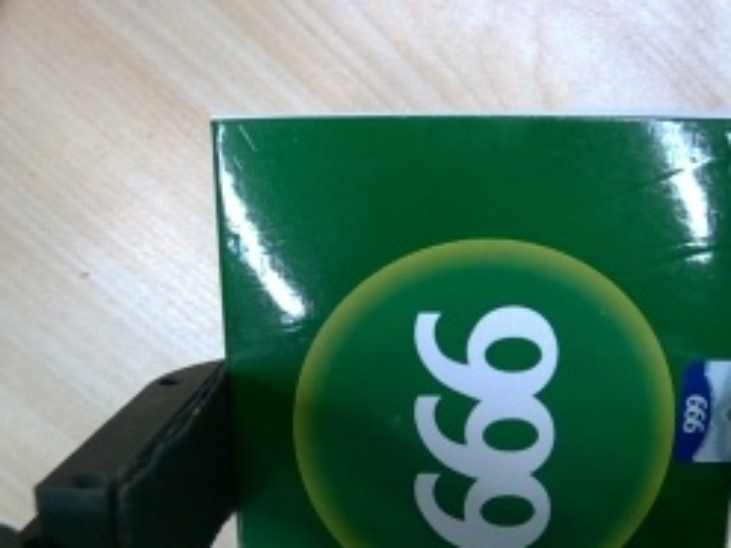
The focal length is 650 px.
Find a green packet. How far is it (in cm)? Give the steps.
Position in the image: (489, 268)
Edges: (232, 402), (720, 402)
Apparent size = 720 - 232 = 488 px
True size ≈ 6.8 cm
Depth = focal length · true size / apparent size = 650 · 6.8 / 488 = 9.1 cm
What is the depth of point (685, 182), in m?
0.082
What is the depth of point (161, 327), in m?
0.167
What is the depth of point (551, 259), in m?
0.085
